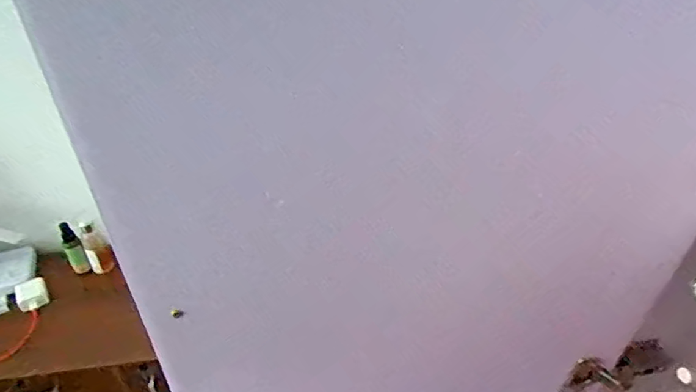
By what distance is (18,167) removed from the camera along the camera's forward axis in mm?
780

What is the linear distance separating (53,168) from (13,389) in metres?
0.45

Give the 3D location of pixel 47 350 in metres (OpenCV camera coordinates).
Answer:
(-0.568, 0.293, 0.921)

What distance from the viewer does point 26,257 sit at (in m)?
1.00

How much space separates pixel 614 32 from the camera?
0.862 ft

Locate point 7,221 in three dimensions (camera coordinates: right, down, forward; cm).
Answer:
(-64.1, 4.9, 91.3)

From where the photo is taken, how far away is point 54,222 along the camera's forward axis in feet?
3.04

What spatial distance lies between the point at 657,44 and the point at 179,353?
50.0cm

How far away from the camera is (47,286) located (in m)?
0.99

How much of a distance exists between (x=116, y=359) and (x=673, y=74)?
0.96 metres

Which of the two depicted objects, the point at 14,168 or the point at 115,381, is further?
the point at 115,381

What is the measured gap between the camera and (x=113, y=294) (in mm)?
1001

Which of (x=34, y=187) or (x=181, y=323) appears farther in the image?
(x=34, y=187)

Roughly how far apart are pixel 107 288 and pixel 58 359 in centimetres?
15.6

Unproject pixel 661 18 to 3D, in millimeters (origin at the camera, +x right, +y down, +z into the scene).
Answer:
(165, -93, 256)

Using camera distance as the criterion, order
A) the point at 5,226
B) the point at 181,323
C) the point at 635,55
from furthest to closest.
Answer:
the point at 5,226 > the point at 181,323 > the point at 635,55

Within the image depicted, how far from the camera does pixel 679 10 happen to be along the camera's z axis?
25.2 centimetres

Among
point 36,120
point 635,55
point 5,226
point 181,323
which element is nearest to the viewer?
point 635,55

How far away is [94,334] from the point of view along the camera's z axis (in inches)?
37.12

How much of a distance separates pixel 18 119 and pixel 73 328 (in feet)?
1.56

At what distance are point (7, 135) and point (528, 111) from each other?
0.72m

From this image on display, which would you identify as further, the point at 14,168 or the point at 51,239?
the point at 51,239

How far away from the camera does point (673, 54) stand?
266mm
